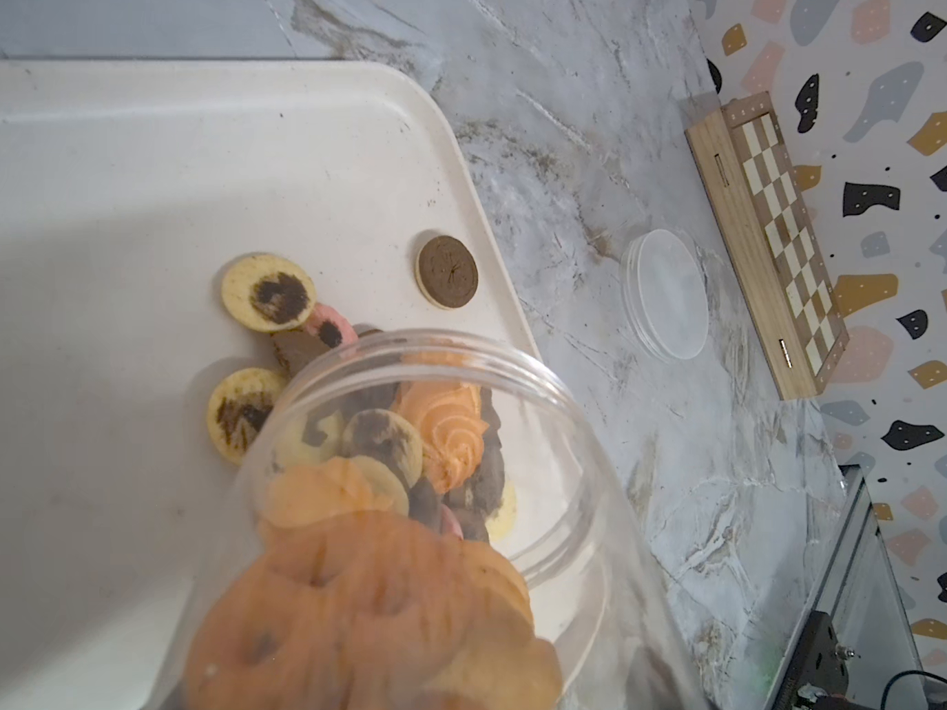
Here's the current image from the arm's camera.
How much more must the gripper move forward for its fingers to be level with the tray at 21,211, in m? Format: JSON
Answer: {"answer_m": 0.076}
The tray at 21,211: lateral and vertical shift needed to align the TCP, in m? Format: JSON Use signs: + is right and up.
Answer: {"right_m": -0.115, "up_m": 0.076}
Under 0.2m from my fingertips to the wooden chessboard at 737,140? Format: JSON
Answer: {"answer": false}
